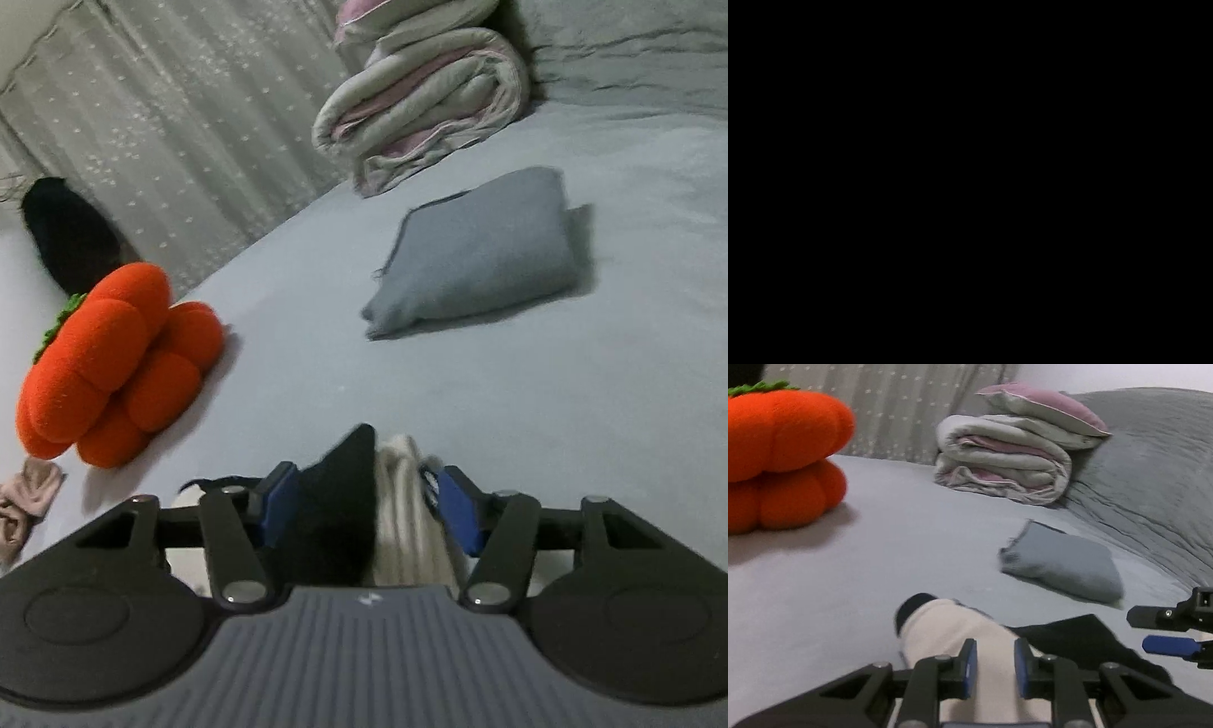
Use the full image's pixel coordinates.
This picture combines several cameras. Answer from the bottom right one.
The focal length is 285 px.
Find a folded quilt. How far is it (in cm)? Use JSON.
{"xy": [1002, 462], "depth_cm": 95.0}
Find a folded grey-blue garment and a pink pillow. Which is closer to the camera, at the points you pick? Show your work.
Folded grey-blue garment: pixel (1063, 569), depth ≈ 42.4 cm
Pink pillow: pixel (1044, 409), depth ≈ 89.0 cm
Comparison: 42.4 < 89.0
Answer: folded grey-blue garment
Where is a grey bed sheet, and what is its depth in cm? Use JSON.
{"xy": [808, 614], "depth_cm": 22.9}
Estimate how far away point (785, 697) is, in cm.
14.7
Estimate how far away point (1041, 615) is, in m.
0.36
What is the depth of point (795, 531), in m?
0.36
